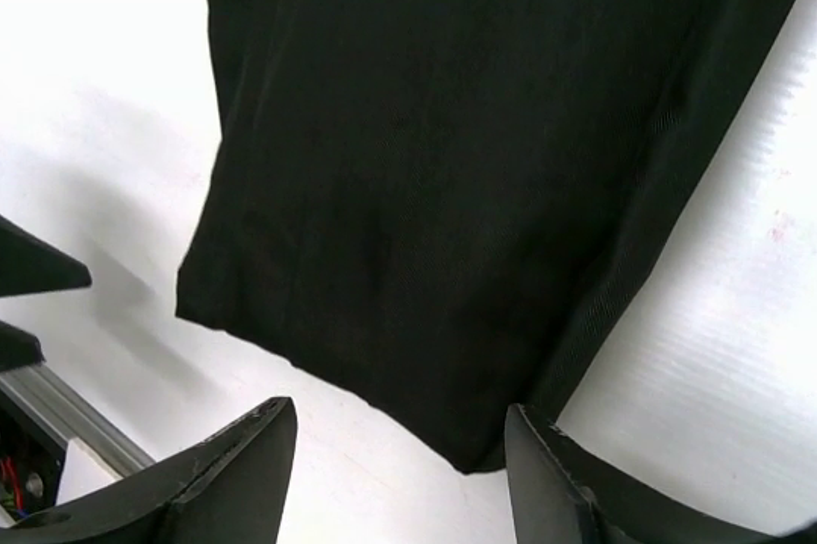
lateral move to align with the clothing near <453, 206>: right 1.8 cm
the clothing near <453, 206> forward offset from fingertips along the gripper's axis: 11.9 cm
